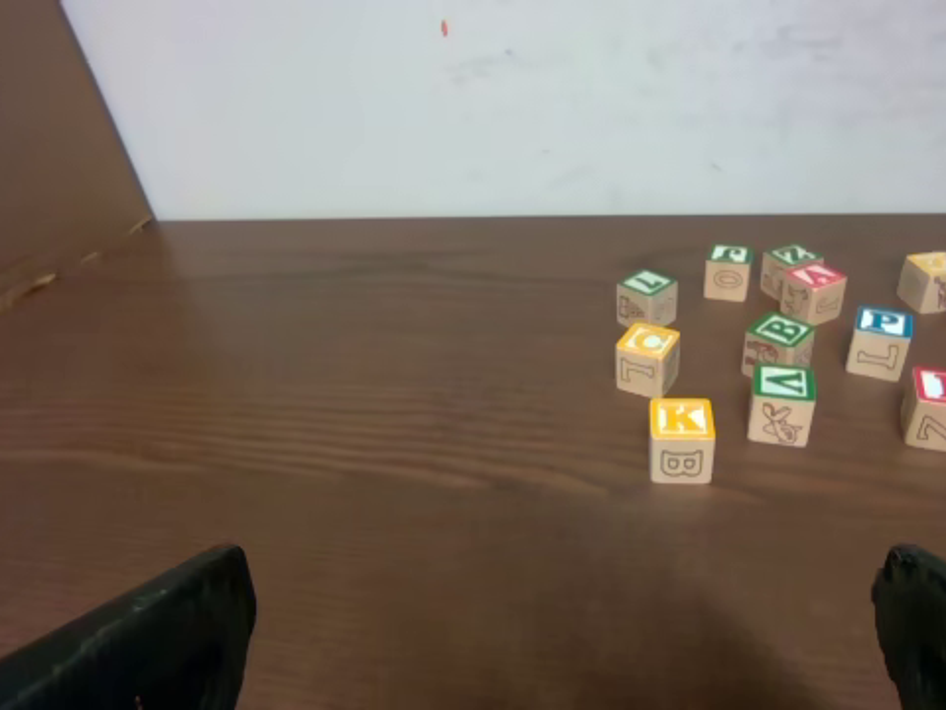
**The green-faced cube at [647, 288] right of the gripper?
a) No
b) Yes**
b

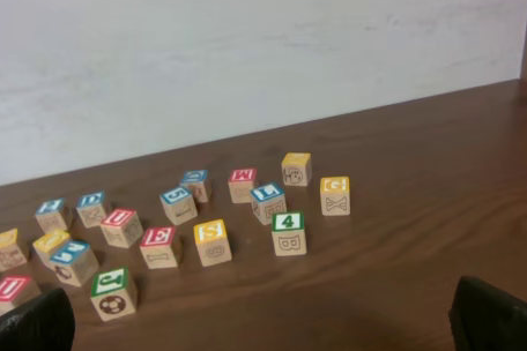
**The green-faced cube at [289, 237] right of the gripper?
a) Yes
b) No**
a

